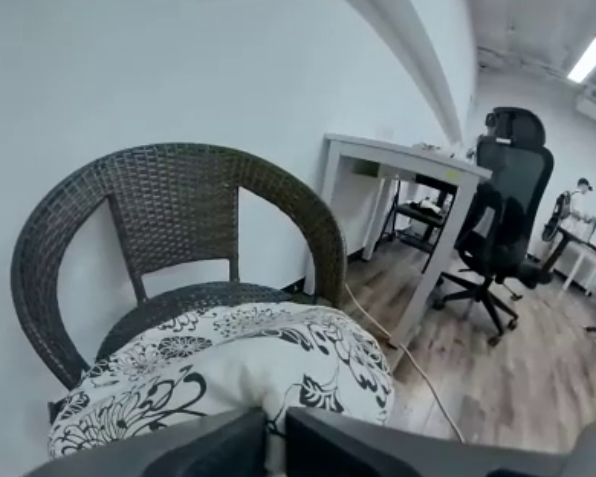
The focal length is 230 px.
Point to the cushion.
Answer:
(220, 358)

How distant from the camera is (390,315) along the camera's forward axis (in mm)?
1144

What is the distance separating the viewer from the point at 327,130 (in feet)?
3.032

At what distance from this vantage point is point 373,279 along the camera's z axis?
146.1 cm

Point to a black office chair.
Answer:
[506,228]

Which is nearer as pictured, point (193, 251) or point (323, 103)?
point (193, 251)

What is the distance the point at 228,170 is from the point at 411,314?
85.0 centimetres

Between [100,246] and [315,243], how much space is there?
46.9 centimetres

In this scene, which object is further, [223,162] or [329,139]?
[329,139]

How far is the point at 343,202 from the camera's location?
3.891 ft

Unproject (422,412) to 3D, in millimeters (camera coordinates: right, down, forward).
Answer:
(474, 593, 636)

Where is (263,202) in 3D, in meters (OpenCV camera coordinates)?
(-0.114, -0.123, 0.783)

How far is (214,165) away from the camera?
0.500 m

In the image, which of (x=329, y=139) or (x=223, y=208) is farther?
(x=329, y=139)

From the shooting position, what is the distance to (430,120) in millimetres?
2089

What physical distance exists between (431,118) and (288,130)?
82.82 inches

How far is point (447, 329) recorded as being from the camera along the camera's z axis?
3.640 feet

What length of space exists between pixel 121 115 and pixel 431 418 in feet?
4.070

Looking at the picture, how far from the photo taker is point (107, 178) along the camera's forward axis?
35.7 cm
